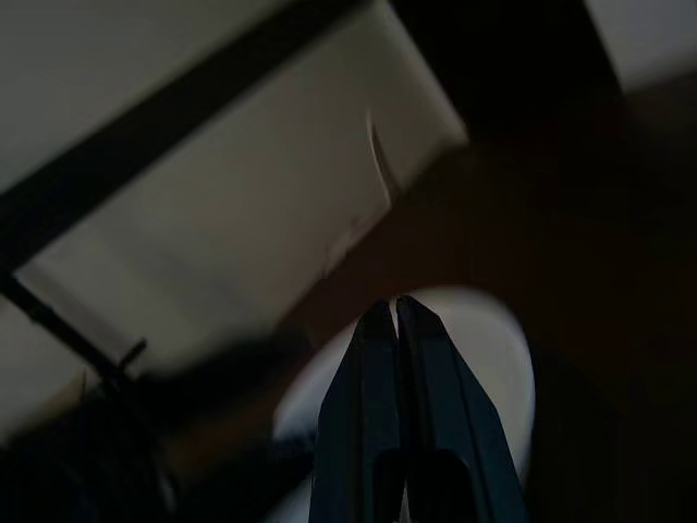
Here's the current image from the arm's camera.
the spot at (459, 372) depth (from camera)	8 centimetres
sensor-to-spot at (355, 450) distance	7 centimetres
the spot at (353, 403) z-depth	7 centimetres
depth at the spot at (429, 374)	8 centimetres
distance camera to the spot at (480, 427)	7 centimetres
